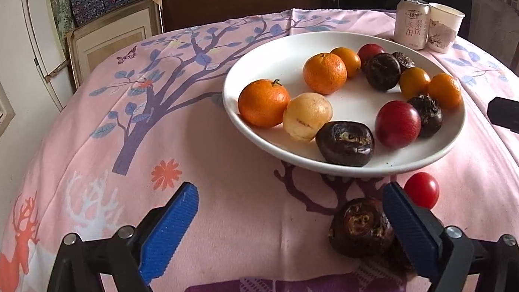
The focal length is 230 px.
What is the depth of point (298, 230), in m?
0.142
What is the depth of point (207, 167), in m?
0.184
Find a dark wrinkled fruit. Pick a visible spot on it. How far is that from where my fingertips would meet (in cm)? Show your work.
Where the fingertips would meet: at (289, 181), depth ~ 13.1 cm
Dark wrinkled fruit: at (343, 142), depth ~ 15.8 cm
Ahead = object depth - fingertip depth = 15.8 - 13.1 = 2.7 cm
Right of the fingertips ~ 3.8 cm
Down from the fingertips ~ -2.0 cm
Total distance = sqrt(ahead**2 + right**2 + down**2) = sqrt(2.7**2 + 3.8**2 + (-2.0)**2) = 5.1 cm
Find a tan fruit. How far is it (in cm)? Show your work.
Location: (308, 112)
Opposite edges: (289, 134), (323, 96)
Size in pixels = sqrt((323 - 289)**2 + (134 - 96)**2) = 51 px
True size ~ 3.9 cm
Depth = focal length * true size / size in pixels = 230 * 3.9 / 51 = 17.6 cm
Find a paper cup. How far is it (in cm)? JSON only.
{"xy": [444, 19], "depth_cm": 30.5}
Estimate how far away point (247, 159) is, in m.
0.189
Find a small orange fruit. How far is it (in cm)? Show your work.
Location: (262, 102)
Opposite edges: (254, 125), (271, 80)
Size in pixels = sqrt((271 - 254)**2 + (125 - 80)**2) = 48 px
True size ~ 4.0 cm
Depth = focal length * true size / size in pixels = 230 * 4.0 / 48 = 19.2 cm
